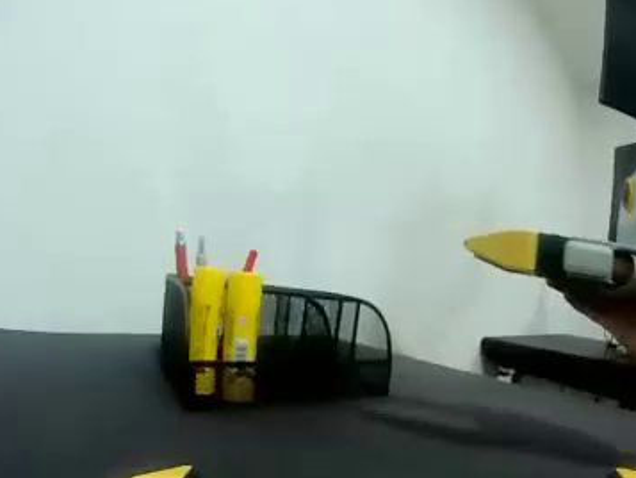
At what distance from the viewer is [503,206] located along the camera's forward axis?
117.6cm

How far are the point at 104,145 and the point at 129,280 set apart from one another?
0.203 m

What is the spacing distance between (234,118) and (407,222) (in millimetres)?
482

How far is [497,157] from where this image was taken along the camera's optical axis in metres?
1.154

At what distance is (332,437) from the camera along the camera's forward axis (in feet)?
0.827

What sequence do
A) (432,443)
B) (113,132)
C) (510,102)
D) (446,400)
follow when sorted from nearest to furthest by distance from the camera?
(432,443) < (446,400) < (113,132) < (510,102)

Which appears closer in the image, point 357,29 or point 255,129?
point 255,129

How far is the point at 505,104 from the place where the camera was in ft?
3.897

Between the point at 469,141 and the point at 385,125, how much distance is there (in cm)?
35.8

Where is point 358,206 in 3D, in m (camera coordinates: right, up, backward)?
(0.085, 0.070, -0.798)

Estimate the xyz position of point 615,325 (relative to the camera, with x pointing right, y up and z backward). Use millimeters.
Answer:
(213, -55, -205)

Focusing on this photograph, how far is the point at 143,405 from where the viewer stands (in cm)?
25.8

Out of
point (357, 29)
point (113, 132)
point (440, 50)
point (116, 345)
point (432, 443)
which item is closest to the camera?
point (432, 443)

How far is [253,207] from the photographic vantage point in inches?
25.61

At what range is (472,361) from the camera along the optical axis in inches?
43.85

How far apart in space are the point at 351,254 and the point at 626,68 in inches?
24.40

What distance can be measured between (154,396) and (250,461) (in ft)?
0.420

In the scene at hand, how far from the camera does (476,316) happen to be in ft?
3.652

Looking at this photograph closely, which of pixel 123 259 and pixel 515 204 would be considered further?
pixel 515 204

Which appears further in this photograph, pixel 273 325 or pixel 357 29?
pixel 357 29

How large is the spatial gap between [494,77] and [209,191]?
3.498 ft

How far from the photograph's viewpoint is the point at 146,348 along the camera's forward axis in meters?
0.441

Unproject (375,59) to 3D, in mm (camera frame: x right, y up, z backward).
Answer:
(112, 426, -812)
